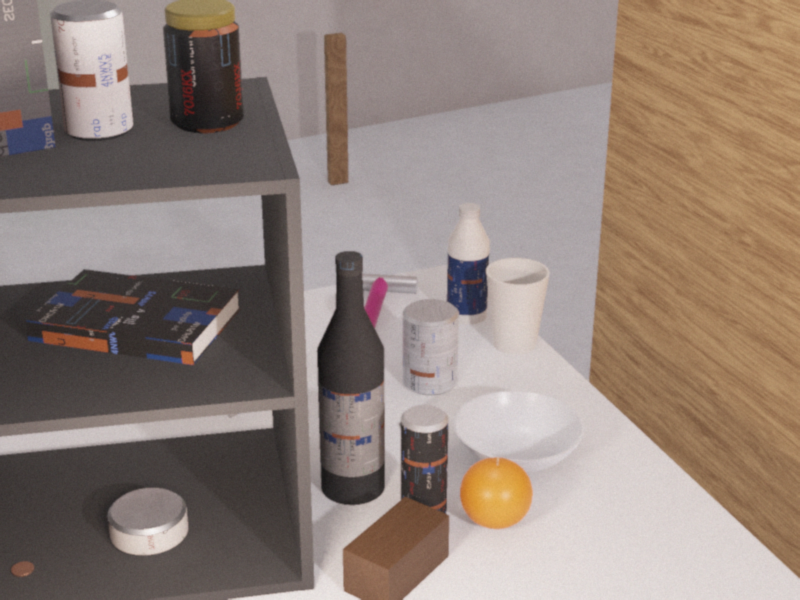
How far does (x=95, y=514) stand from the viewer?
1488 millimetres

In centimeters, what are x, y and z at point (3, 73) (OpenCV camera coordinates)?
(-36.1, -20.6, 119.7)

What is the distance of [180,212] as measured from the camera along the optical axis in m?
3.825

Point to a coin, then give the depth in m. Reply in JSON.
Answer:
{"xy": [22, 569], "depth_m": 1.398}

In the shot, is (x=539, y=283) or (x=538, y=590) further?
(x=539, y=283)

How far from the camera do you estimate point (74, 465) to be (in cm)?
157.5

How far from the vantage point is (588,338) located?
10.346 feet

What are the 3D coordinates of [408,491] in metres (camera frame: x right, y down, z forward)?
(0.010, 0.214, 1.472)

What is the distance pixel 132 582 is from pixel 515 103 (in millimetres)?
3531

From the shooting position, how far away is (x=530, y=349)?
1.846 meters

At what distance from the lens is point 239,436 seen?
163.2cm

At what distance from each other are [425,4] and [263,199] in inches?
120.69

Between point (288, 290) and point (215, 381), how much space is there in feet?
0.438

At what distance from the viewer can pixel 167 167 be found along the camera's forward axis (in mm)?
1205

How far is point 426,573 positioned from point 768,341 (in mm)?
683

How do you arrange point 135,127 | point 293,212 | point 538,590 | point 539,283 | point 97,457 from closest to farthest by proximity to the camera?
point 293,212 → point 135,127 → point 538,590 → point 97,457 → point 539,283

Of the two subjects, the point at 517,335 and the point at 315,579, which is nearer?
the point at 315,579

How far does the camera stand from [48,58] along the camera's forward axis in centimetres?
386.7
